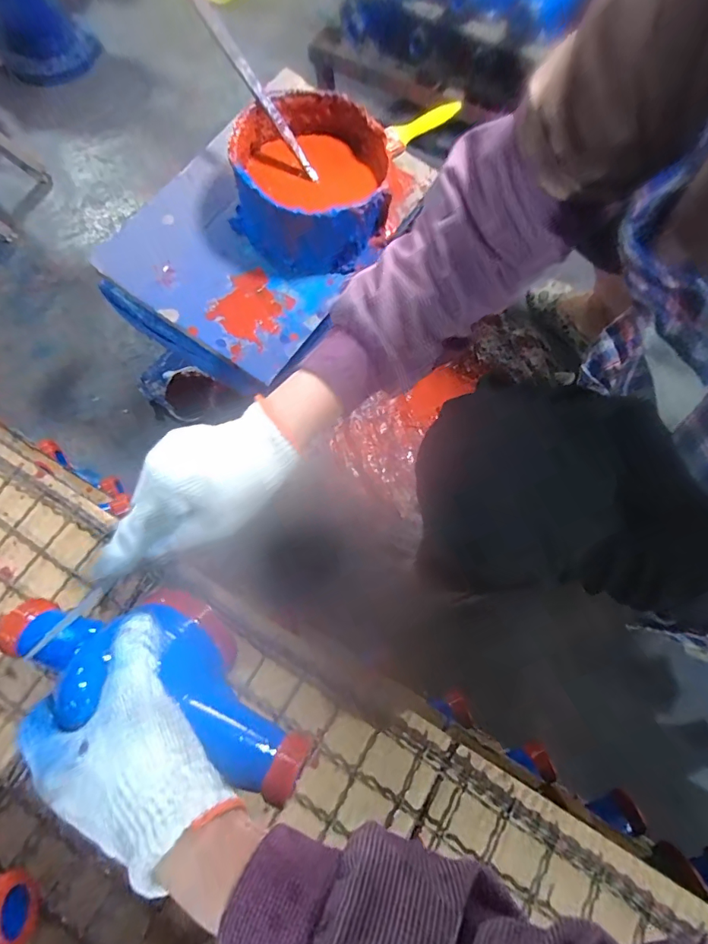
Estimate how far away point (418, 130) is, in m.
0.584
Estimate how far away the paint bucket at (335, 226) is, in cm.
51.2
